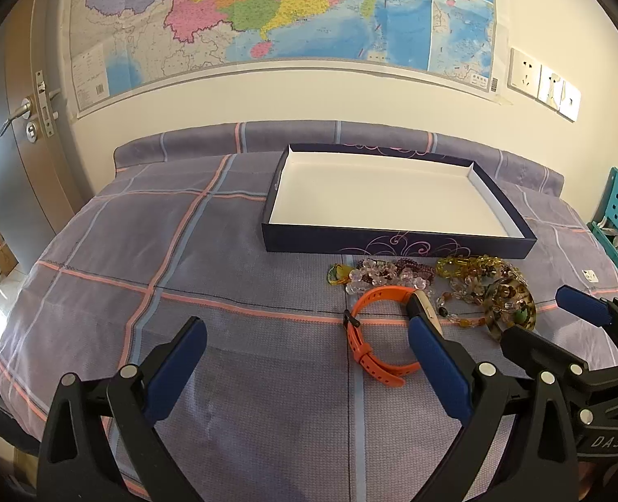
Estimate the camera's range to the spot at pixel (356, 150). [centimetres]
33.4 centimetres
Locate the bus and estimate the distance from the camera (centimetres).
The camera can't see the bus from here.
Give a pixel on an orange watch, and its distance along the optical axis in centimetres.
(380, 296), 18.2 centimetres
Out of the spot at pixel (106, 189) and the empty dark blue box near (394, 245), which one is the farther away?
the spot at pixel (106, 189)
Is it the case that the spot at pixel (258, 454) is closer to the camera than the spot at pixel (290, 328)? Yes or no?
yes
